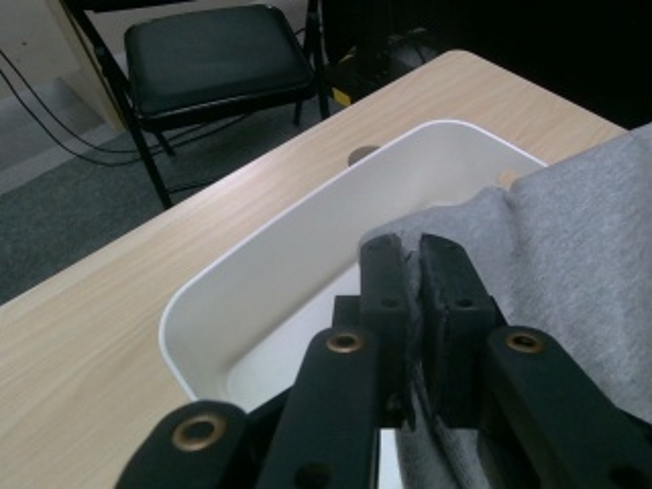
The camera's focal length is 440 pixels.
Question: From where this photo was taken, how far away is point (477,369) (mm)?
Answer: Its depth is about 77 mm.

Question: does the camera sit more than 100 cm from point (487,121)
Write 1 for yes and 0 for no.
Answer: 0

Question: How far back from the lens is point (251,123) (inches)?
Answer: Depth: 60.7 in.

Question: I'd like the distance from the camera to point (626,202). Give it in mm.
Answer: Close to 164 mm.

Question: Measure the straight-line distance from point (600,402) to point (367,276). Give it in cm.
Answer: Estimated: 4.8 cm.

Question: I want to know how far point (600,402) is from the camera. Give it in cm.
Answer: Estimated at 5.5 cm.

